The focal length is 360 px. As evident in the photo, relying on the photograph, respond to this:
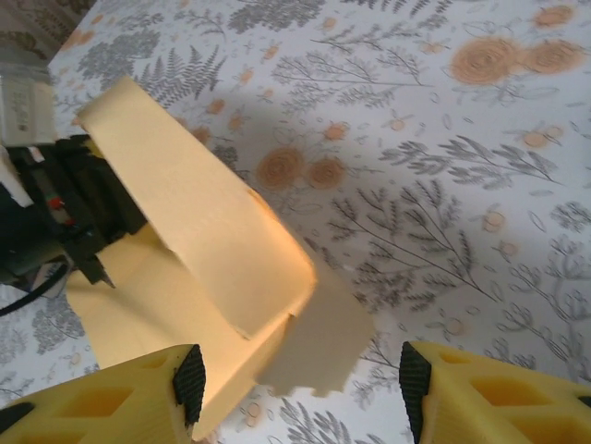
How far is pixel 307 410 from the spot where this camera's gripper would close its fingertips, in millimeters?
140

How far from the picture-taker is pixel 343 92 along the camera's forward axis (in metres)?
0.304

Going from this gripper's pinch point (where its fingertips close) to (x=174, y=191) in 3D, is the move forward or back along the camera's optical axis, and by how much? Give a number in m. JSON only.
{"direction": "forward", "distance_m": 0.057}

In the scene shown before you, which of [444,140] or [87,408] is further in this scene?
[444,140]

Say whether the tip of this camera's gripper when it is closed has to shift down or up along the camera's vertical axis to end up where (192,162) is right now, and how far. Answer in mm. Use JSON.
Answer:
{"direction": "up", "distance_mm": 62}

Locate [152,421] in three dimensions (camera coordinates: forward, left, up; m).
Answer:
(0.064, 0.026, -0.036)

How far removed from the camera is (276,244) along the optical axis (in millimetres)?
134

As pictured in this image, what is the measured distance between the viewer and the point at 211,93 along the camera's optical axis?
0.372m

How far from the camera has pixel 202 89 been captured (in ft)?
1.252

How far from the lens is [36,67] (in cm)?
17.4

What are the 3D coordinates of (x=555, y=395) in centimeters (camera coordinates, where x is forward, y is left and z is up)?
(6.3, -4.5, -3.1)

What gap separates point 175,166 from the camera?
6.28 inches

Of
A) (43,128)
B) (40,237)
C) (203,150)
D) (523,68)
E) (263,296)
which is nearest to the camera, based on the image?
(263,296)

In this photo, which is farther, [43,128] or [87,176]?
[87,176]

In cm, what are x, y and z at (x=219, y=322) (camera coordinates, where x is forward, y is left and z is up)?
(25.0, 5.5, -7.0)

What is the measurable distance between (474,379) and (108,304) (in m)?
0.296

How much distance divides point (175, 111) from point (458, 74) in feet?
0.905

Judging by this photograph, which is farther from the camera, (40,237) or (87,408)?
(40,237)

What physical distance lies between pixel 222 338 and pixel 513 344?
0.574ft

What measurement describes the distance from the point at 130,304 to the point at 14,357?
0.461 feet

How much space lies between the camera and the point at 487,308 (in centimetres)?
19.8

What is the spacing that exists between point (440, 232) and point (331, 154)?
103 millimetres

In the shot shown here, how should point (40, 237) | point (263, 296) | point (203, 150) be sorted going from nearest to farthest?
point (263, 296)
point (203, 150)
point (40, 237)

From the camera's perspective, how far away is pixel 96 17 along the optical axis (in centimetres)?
57.0

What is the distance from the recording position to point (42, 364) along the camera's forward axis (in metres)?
0.306

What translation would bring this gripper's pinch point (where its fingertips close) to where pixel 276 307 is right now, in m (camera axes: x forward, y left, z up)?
(0.034, 0.009, 0.005)

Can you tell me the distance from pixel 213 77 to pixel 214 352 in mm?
282
